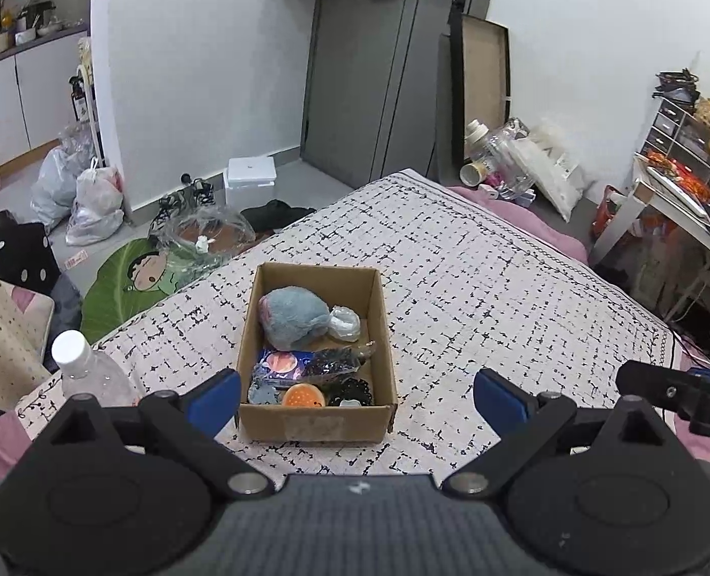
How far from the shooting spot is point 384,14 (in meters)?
1.165

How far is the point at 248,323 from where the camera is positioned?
39.7 centimetres

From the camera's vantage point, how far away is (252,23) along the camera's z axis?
1175 millimetres

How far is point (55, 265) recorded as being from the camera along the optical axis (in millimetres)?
1013

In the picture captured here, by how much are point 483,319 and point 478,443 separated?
0.703ft

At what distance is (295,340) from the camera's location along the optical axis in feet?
1.436

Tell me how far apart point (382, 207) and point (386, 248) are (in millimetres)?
122

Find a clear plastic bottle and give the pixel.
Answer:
(89, 375)

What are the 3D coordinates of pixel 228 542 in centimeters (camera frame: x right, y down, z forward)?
(-1.9, 3.8, 4.4)

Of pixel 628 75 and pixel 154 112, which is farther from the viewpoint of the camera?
pixel 154 112

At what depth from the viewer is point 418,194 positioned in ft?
2.581

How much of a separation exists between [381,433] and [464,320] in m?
0.255

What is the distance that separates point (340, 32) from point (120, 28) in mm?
897

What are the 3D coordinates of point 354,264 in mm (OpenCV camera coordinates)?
(-1, -39, 617)

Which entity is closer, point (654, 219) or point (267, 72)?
point (654, 219)

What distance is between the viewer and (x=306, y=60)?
1492 mm

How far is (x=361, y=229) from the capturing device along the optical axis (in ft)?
2.230

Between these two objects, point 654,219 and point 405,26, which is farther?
point 405,26
